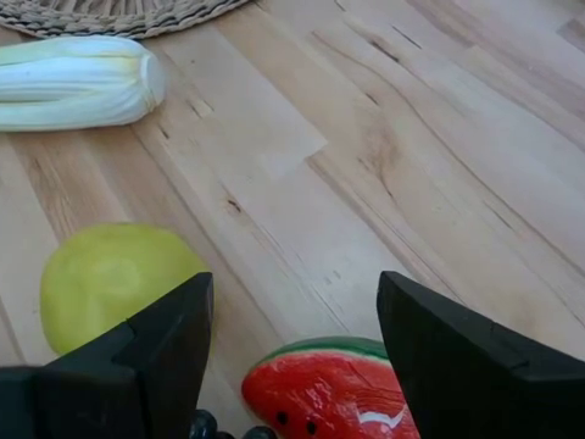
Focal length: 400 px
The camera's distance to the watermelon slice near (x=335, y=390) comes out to 0.171 m.
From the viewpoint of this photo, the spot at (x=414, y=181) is 0.245 m away.
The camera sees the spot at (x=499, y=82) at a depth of 0.273 m.
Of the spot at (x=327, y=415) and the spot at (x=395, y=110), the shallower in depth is the spot at (x=327, y=415).
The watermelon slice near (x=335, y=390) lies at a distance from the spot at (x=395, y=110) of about 0.181 m.
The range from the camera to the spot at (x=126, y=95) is 0.238 m.
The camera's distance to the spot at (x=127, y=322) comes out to 0.073 m.
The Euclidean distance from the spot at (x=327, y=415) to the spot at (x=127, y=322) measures 0.127 m.
